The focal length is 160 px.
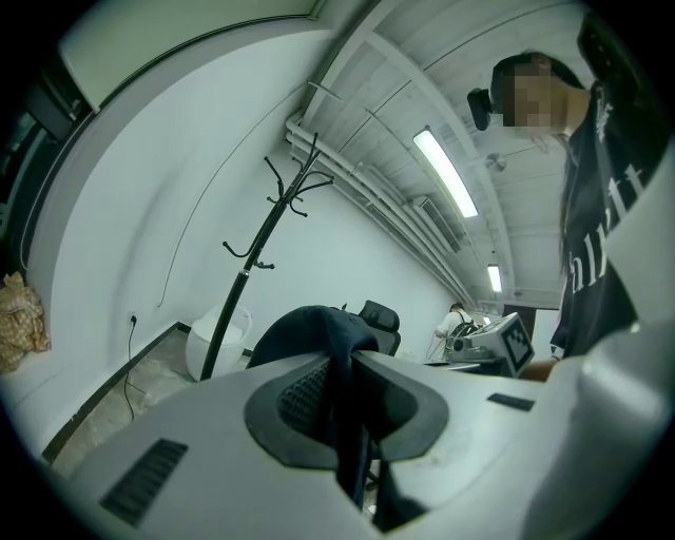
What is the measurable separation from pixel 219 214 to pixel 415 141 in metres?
2.031

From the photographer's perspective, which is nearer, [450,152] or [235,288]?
[235,288]

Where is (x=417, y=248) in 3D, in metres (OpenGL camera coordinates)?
(1.514, 0.421, -2.899)

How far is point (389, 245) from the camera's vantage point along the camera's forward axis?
265.4 centimetres

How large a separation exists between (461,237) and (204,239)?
363.9 centimetres

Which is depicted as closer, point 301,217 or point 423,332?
point 301,217

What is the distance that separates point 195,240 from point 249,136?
0.988 m

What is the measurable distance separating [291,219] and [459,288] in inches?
161.60

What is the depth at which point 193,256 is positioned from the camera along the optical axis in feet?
3.911

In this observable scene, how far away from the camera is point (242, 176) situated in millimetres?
1362

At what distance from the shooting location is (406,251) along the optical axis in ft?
9.370

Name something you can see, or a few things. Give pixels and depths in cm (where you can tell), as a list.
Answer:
- coat stand [239, 285]: 63.3 cm
- garment [316, 326]

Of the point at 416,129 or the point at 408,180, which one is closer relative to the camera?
the point at 416,129

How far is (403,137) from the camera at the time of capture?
54.51 inches

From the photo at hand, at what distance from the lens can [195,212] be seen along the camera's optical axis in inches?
35.03

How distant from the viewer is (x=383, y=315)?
3.868 ft

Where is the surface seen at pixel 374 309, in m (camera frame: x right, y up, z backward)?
(0.266, -0.296, -1.151)

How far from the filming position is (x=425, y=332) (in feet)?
10.550
